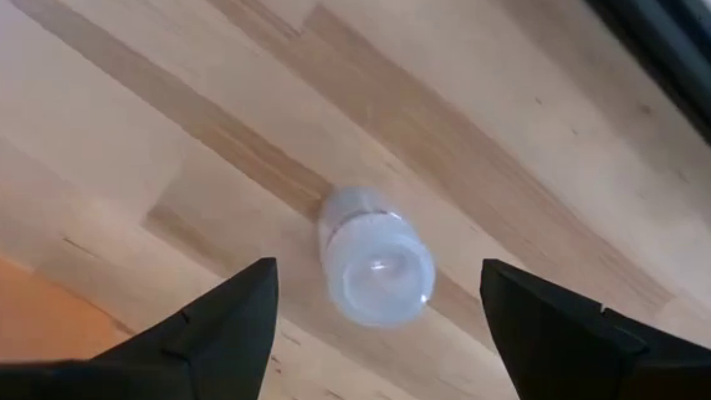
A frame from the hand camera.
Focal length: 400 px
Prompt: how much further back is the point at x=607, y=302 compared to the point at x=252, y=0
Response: 5.6 cm

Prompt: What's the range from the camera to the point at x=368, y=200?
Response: 17.3 cm

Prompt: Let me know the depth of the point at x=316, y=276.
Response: 17.9 cm

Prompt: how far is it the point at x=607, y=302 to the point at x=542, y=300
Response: 15.7 cm

